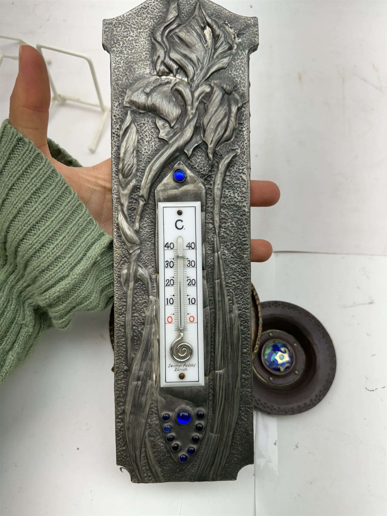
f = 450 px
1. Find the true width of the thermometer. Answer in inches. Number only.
1.0
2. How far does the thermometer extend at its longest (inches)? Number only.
4.4
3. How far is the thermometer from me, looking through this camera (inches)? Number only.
10.7
